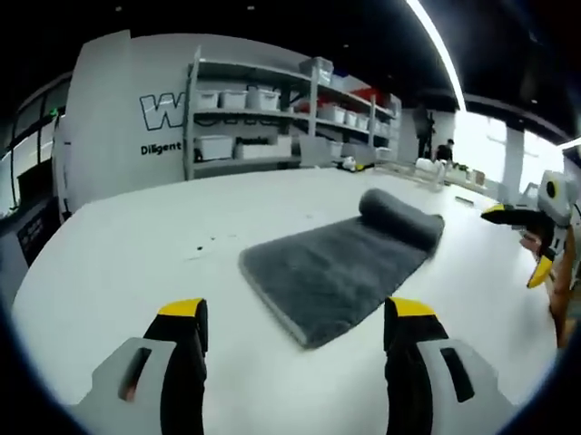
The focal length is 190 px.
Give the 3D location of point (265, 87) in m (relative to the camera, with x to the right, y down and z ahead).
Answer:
(-0.425, -1.914, 2.352)

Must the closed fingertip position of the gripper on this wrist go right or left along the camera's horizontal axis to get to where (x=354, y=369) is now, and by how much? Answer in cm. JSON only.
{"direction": "right", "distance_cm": 5.1}

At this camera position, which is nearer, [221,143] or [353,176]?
[353,176]

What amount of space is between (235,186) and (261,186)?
9.7cm

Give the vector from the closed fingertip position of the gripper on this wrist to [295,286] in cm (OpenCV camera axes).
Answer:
(0.4, 2.5, 7.4)

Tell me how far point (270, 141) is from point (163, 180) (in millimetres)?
1529

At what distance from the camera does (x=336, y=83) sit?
2.420 m

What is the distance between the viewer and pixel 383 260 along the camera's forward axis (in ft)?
0.802

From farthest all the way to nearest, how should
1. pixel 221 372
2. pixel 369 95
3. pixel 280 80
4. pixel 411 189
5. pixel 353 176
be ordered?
pixel 369 95
pixel 280 80
pixel 353 176
pixel 411 189
pixel 221 372

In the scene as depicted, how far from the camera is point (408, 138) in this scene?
14.752ft

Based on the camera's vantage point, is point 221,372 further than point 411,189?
No

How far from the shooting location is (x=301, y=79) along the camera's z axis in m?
2.053

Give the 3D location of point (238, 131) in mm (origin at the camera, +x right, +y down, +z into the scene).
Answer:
(-763, -1164, 2368)

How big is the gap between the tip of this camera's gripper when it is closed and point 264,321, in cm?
6.8

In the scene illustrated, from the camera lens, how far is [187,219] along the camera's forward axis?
374mm

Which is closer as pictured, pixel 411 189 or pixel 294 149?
pixel 411 189

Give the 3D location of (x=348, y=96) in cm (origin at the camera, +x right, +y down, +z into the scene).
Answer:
(86.9, -195.4, 258.9)

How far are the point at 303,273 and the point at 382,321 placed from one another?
0.350 feet

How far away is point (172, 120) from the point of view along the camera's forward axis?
1.769 m

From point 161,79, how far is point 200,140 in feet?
3.548

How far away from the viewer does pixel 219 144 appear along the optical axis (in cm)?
191.5

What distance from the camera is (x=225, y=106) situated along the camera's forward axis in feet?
5.705

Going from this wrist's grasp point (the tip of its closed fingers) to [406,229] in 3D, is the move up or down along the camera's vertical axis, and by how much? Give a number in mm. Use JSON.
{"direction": "up", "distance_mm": 29}

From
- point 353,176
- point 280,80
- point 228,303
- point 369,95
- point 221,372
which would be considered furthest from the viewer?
point 369,95

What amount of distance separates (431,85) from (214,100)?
4753 millimetres

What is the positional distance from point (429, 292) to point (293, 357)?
18.8 cm

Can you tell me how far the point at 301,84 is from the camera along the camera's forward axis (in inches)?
91.56
